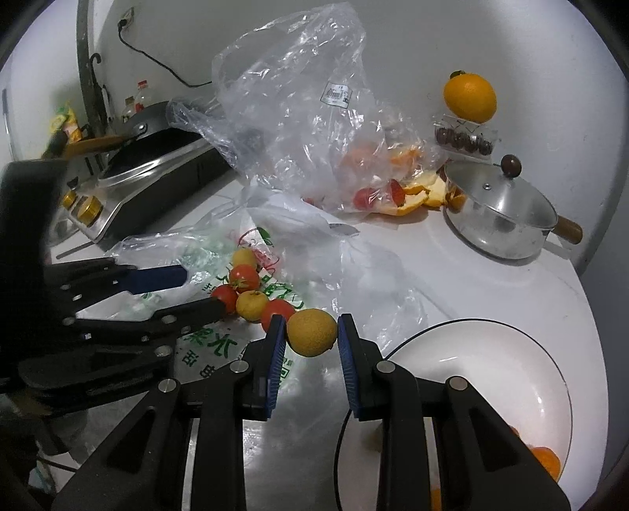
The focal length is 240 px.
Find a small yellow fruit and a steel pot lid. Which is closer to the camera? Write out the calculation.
Small yellow fruit: at (252, 302), depth ≈ 18.2 cm
Steel pot lid: at (496, 187), depth ≈ 20.4 cm
Depths: 18.2 < 20.4
Answer: small yellow fruit
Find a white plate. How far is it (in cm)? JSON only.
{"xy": [481, 344], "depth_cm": 13.6}
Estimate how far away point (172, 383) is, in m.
0.064
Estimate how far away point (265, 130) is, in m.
0.259
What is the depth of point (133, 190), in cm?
24.3
